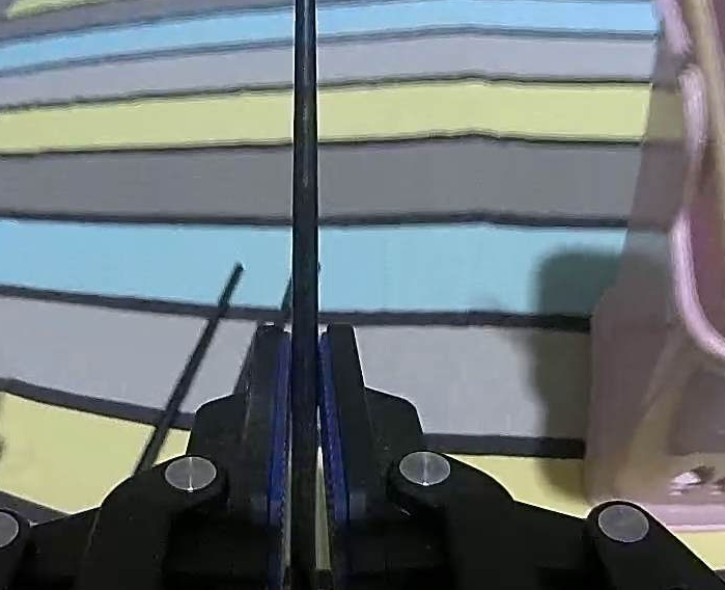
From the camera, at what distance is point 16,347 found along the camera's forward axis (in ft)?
0.892

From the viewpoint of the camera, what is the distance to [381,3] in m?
0.407

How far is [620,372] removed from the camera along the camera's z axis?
192mm

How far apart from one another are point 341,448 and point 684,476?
129 mm

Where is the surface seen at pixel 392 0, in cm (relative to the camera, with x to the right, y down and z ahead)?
(2.4, -20.1, 40.9)

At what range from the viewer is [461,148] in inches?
12.20

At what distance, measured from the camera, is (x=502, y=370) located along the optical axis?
238 mm

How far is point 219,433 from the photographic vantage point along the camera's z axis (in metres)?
0.091

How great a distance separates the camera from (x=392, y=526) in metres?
0.079

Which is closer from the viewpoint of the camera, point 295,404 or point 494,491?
point 494,491

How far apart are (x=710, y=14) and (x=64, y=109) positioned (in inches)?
15.23

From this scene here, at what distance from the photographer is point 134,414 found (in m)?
0.246

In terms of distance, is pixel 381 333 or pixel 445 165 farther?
pixel 445 165

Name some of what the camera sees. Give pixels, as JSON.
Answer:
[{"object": "black chopstick", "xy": [305, 113]}]

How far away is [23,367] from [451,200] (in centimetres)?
21.3

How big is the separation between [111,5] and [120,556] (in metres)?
0.524

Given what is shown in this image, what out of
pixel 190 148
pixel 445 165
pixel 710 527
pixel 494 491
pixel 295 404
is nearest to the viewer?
pixel 494 491

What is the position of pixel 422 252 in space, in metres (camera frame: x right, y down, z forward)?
(0.026, -0.018, 0.276)
